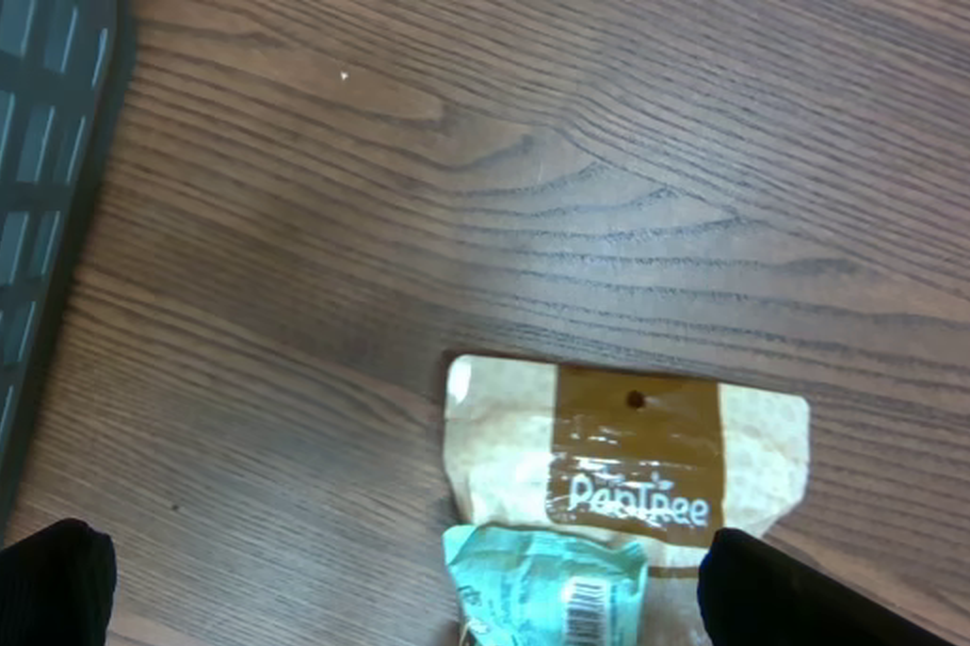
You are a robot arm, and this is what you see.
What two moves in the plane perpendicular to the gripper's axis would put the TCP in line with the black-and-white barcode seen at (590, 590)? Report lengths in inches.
To line the gripper up with the black-and-white barcode seen at (590, 590) in its own frame, it should move 2.9 in to the right and 4.6 in down.
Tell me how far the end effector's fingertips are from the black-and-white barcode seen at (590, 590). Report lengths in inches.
Measured at the fingertips, my distance to the black-and-white barcode seen at (590, 590) is 6.7 in.
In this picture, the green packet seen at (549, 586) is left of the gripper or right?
Aligning the TCP with the green packet seen at (549, 586) requires a shift to the right.
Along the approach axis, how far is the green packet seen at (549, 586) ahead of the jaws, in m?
The fingertips would draw even with the green packet seen at (549, 586) after a forward move of 0.103 m.
